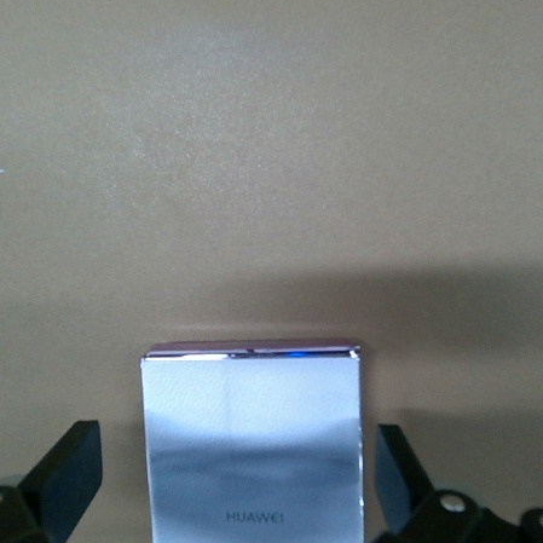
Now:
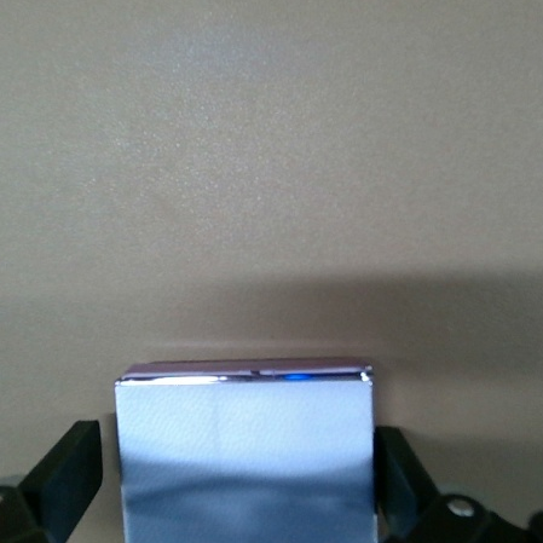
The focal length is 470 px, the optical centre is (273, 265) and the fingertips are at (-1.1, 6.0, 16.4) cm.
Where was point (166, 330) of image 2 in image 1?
[180, 316]
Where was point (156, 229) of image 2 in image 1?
[170, 228]
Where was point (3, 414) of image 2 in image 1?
[37, 391]
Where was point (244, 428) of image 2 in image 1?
[251, 397]
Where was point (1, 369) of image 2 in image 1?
[36, 352]
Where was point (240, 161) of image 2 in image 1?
[242, 169]
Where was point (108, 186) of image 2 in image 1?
[127, 192]
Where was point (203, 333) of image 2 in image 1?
[212, 318]
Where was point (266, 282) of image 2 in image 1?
[266, 273]
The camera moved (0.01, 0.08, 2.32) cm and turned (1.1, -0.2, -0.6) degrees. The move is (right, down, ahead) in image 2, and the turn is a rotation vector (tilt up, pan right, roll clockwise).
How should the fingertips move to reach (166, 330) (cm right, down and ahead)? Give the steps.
Same point in image 1: (180, 316)
Lens distortion: small
With the camera's turn undone = (180, 316) rotated by (-1.1, 0.2, 0.6) degrees = (181, 324)
Parallax in x = 181 - 166 = 15 px
Pixels from centre = 181 - 273 = -92 px
Depth = (focal length * move right - pixels from centre * move ahead) / parallax = (470 * 0.01 - (-92) * 2.32) / 15 = (4.7 - (-213.44)) / 15 = 218.14 / 15 = 14.5 cm
Right of the camera = (x - centre x) * depth / focal length = (166 - 273) * 14.5 / 470 = -3.3 cm
Down from the camera = (y - centre y) * depth / focal length = (330 - 265) * 14.5 / 470 = 2.0 cm
Offset = (right, down, depth) - fingertips = (-3.3, 2.0, 14.5) - (-1.1, 6.0, 16.4) = (-2.2, -4.0, -1.9) cm
Is that point where the fingertips would close? no
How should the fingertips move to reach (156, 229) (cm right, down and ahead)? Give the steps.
Same point in image 1: (170, 228)
Lens distortion: small
With the camera's turn undone = (170, 228) rotated by (-1.1, 0.2, 0.6) degrees = (172, 236)
Parallax in x = 172 - 156 = 16 px
Pixels from centre = 172 - 273 = -101 px
Depth = (focal length * move right - pixels from centre * move ahead) / parallax = (470 * 0.01 - (-101) * 2.32) / 16 = (4.7 - (-234.32)) / 16 = 239.02 / 16 = 14.9 cm
Right of the camera = (x - centre x) * depth / focal length = (156 - 273) * 14.9 / 470 = -3.7 cm
Down from the camera = (y - centre y) * depth / focal length = (229 - 265) * 14.9 / 470 = -1.1 cm
Offset = (right, down, depth) - fingertips = (-3.7, -1.1, 14.9) - (-1.1, 6.0, 16.4) = (-2.6, -7.1, -1.5) cm
Is that point where the fingertips would close? no
